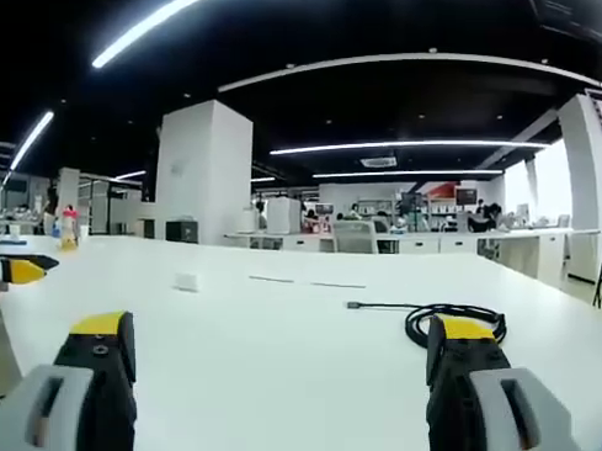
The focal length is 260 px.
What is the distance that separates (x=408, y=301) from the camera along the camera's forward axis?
44.3 cm

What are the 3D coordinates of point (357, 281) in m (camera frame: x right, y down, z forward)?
(0.142, 0.140, 0.631)

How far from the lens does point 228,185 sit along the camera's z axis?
11.547 feet

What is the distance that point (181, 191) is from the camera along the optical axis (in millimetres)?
3278

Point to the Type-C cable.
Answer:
[416, 327]

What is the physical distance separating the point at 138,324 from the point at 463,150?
20.412 ft

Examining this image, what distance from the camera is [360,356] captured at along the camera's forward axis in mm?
254

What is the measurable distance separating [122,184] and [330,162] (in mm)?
5010

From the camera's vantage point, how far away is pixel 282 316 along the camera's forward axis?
0.391 metres

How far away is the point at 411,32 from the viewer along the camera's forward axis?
6.267 ft

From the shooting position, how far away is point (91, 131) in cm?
344.0

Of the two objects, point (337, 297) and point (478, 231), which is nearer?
point (337, 297)

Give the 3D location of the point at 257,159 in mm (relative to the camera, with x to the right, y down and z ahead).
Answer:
(-902, -1390, 5329)

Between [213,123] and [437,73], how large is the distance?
305.0 cm

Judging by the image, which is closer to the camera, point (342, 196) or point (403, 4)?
point (403, 4)

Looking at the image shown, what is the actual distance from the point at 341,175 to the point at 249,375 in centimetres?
576.1

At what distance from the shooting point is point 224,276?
66.6 cm
